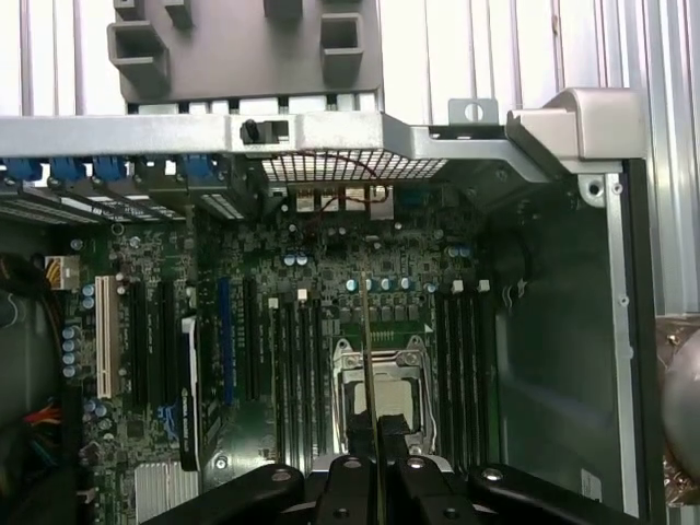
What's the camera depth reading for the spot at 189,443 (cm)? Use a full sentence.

Looking through the camera, the spot at 189,443 is about 24.9 centimeters away.

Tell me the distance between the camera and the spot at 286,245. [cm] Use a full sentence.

From the viewpoint of this photo, the spot at 286,245 is 32.7 centimeters away.

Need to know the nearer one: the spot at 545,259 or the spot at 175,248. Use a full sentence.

Looking at the spot at 545,259 and the spot at 175,248, what sits nearer the lens is the spot at 545,259.

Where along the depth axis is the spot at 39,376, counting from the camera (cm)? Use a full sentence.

The image puts the spot at 39,376 at a depth of 29.0 centimeters.

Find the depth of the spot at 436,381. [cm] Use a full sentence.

The distance from the camera to the spot at 436,381 is 33.2 centimeters.

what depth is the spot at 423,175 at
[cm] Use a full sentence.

The spot at 423,175 appears at a camera distance of 28.8 centimeters.

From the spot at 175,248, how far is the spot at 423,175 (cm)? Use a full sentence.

Between the spot at 175,248 and the spot at 423,175, the distance is 18.8 centimeters.

